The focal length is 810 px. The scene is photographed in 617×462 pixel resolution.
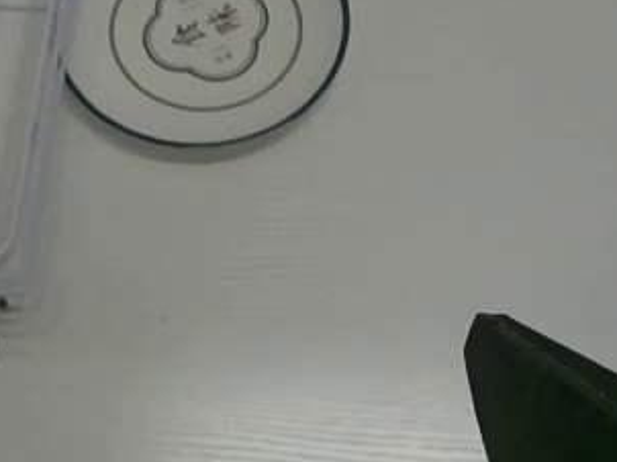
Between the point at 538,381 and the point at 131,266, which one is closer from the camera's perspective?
the point at 538,381

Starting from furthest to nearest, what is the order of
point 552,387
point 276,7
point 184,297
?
point 276,7 → point 184,297 → point 552,387

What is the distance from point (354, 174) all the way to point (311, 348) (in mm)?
104

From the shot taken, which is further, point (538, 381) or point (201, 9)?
point (201, 9)

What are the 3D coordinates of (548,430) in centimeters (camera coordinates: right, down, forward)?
(3.3, 2.7, 11.4)

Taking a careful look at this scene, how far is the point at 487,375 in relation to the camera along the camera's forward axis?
0.461 ft

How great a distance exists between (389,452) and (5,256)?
22.7cm

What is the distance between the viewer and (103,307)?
421 mm

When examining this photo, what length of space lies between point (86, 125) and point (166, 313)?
0.123 meters

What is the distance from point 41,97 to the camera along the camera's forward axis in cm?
40.4

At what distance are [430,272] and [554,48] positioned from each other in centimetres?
17.2

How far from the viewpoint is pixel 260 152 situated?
463mm

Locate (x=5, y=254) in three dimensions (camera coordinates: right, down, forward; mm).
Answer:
(-162, 13, 418)

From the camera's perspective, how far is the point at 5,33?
47.4 cm

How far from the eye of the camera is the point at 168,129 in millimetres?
461

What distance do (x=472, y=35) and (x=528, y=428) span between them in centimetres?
41.7

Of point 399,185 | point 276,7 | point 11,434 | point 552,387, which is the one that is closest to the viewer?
point 552,387

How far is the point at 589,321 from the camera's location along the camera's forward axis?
446 millimetres

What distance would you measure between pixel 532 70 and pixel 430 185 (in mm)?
104

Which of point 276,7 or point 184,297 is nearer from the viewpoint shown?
point 184,297

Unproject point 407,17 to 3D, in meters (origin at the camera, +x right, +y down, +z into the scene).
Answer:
(0.061, -0.133, 0.506)

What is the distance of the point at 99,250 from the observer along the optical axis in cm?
43.2

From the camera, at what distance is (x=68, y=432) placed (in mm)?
396
